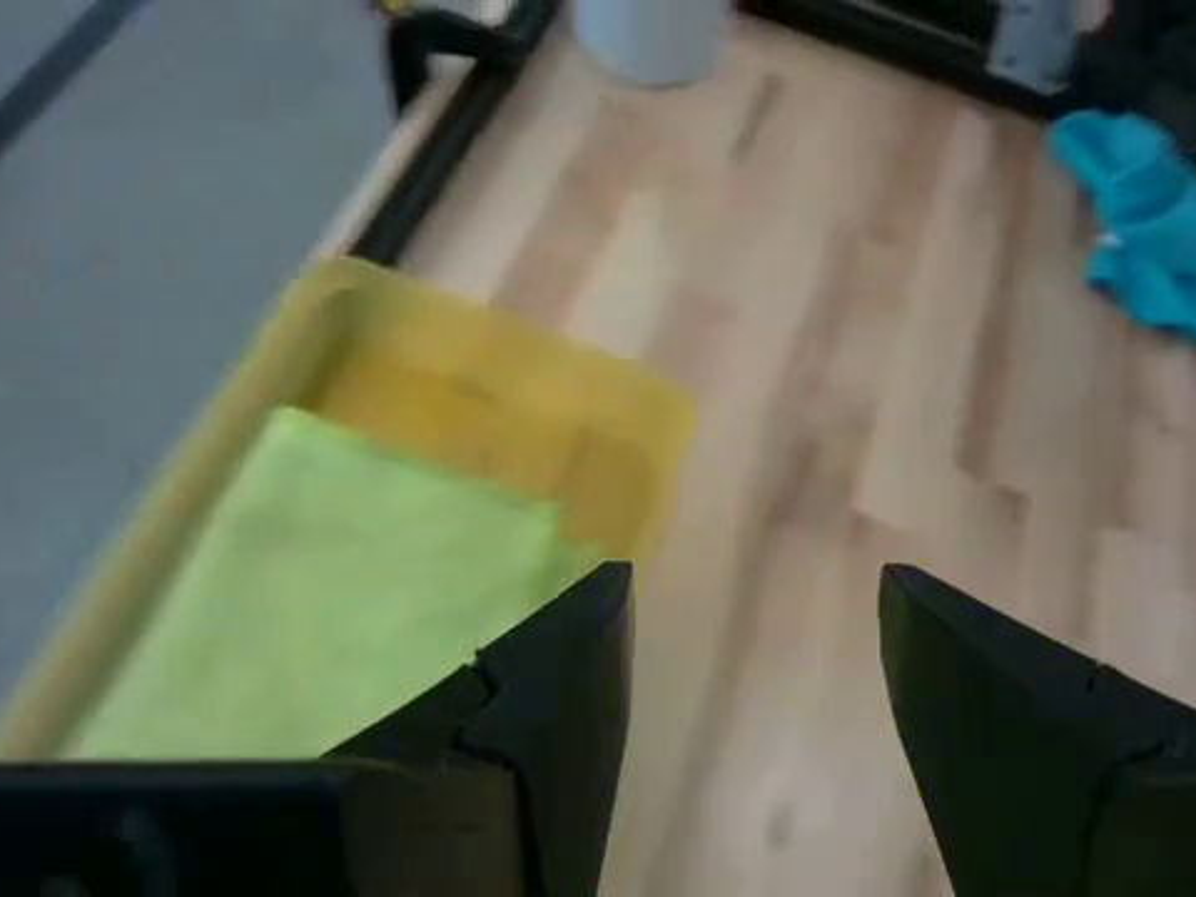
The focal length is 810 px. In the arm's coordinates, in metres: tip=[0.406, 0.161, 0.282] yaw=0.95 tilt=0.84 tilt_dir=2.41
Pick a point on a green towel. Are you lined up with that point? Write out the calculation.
Green towel: pixel (332, 599)
Going straight down, the gripper lands at: (637, 793)
Offset right in the picture: about -0.123 m
Offset up in the picture: about 0.062 m
Picture right, in the arm's axes = (cos(yaw), sin(yaw)) = (cos(0.95), sin(0.95)) = (0.582, 0.813)
Picture up, in the arm's axes = (-sin(yaw), cos(yaw)) = (-0.813, 0.582)
Move = offset right * picture right + offset up * picture up = -0.123 * (0.582, 0.813) + 0.062 * (-0.813, 0.582) = (-0.122, -0.064) m
New position = tip + move = (0.406, 0.161) + (-0.122, -0.064) = (0.284, 0.097) m
Length of the move = sqrt((-0.122)^2 + (-0.064)^2) = 0.138 m
Lined up (within 0.02 m)? 0.138 >= 0.02, so no
